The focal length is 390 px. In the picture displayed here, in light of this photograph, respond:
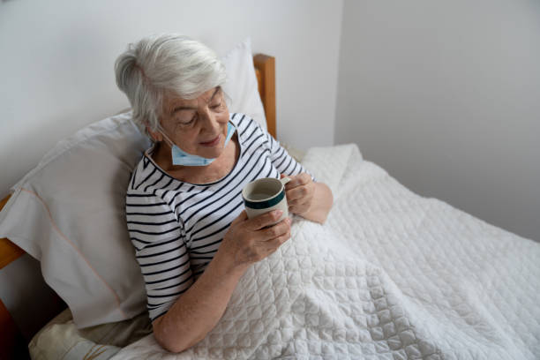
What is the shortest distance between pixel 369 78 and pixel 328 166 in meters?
0.88

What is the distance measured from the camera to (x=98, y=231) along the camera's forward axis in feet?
3.38

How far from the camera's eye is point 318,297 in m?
1.01

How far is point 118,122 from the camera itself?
1149mm

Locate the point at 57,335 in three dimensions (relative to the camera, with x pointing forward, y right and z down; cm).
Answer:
(103, -56, 41)

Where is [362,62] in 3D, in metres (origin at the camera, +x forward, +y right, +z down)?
(2.17, 0.51, -0.65)

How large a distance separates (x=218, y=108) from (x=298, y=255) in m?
0.45

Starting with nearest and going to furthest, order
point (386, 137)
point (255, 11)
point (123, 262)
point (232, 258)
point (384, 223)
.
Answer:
point (232, 258)
point (123, 262)
point (384, 223)
point (255, 11)
point (386, 137)

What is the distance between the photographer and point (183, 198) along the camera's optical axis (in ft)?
3.41

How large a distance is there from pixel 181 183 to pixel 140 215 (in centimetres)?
13

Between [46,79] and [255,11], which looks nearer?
[46,79]

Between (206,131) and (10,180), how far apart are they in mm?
551

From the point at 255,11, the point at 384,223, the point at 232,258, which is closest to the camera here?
the point at 232,258

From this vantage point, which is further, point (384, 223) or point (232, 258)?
point (384, 223)

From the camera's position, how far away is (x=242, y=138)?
47.3 inches

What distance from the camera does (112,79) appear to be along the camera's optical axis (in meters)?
1.24

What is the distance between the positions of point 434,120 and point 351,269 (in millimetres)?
1260

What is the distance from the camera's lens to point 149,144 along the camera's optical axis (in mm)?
1204

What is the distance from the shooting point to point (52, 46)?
1.05 metres

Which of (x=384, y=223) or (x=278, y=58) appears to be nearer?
(x=384, y=223)

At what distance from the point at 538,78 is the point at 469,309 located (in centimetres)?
110

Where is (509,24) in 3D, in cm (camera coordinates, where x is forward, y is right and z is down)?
(161, 98, -64)

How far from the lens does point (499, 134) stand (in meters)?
1.81
